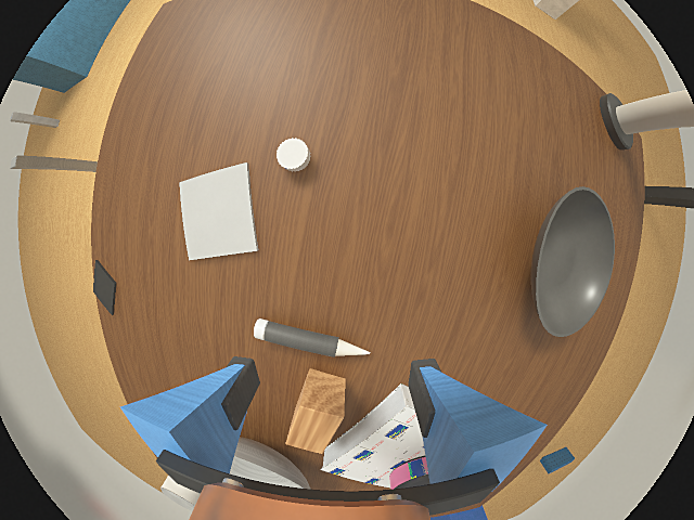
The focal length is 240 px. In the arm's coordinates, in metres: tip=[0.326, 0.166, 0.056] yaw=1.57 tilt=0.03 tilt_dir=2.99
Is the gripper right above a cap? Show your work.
Cap: at (293, 155)
Where the gripper would land: (341, 293)
Gap right in the image ≈ -0.032 m
Gap up in the image ≈ 0.114 m
Image right, in the arm's axes = (cos(yaw), sin(yaw)) = (cos(1.57), sin(1.57)) = (0.001, 1.000)
Image up, in the arm's axes = (-sin(yaw), cos(yaw)) = (-1.000, 0.001)
Move = gap right · image right + gap up · image up = -0.032 · (0.001, 1.000) + 0.114 · (-1.000, 0.001) = (-0.114, -0.032) m
Goal = tip + move = (0.326, 0.166) + (-0.114, -0.032) = (0.212, 0.134) m
Distance to move = √((-0.114)² + (-0.032)²) = 0.118 m
Lined up (within 0.02 m)? 0.118 ≥ 0.02, so no
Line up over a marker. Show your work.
Marker: at (304, 339)
Where the gripper would land: (341, 293)
Gap right in the image ≈ -0.032 m
Gap up in the image ≈ -0.036 m
Image right, in the arm's axes = (cos(yaw), sin(yaw)) = (cos(1.57), sin(1.57)) = (0.001, 1.000)
Image up, in the arm's axes = (-sin(yaw), cos(yaw)) = (-1.000, 0.001)
Move = gap right · image right + gap up · image up = -0.032 · (0.001, 1.000) + (-0.036) · (-1.000, 0.001) = (0.036, -0.032) m
Goal = tip + move = (0.326, 0.166) + (0.036, -0.032) = (0.362, 0.134) m
Distance to move = √(0.036² + (-0.032)²) = 0.048 m
Lined up before the move (within 0.02 m)? 0.048 ≥ 0.02, so no
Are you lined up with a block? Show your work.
Block: at (318, 412)
Where the gripper would land: (341, 293)
Gap right in the image ≈ -0.019 m
Gap up in the image ≈ -0.084 m
Image right, in the arm's axes = (cos(yaw), sin(yaw)) = (cos(1.57), sin(1.57)) = (0.001, 1.000)
Image up, in the arm's axes = (-sin(yaw), cos(yaw)) = (-1.000, 0.001)
Move = gap right · image right + gap up · image up = -0.019 · (0.001, 1.000) + (-0.084) · (-1.000, 0.001) = (0.084, -0.019) m
Goal = tip + move = (0.326, 0.166) + (0.084, -0.019) = (0.410, 0.147) m
Distance to move = √(0.084² + (-0.019)²) = 0.086 m
Lined up (within 0.02 m)? 0.086 ≥ 0.02, so no
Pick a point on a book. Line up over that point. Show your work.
Book: at (377, 442)
Where the gripper would land: (341, 293)
Gap right in the image ≈ 0.033 m
Gap up in the image ≈ -0.160 m
Image right, in the arm's axes = (cos(yaw), sin(yaw)) = (cos(1.57), sin(1.57)) = (0.001, 1.000)
Image up, in the arm's axes = (-sin(yaw), cos(yaw)) = (-1.000, 0.001)
Move = gap right · image right + gap up · image up = 0.033 · (0.001, 1.000) + (-0.160) · (-1.000, 0.001) = (0.160, 0.033) m
Goal = tip + move = (0.326, 0.166) + (0.160, 0.033) = (0.486, 0.199) m
Distance to move = √(0.160² + 0.033²) = 0.163 m
Lined up before the move (within 0.02 m)? 0.163 ≥ 0.02, so no
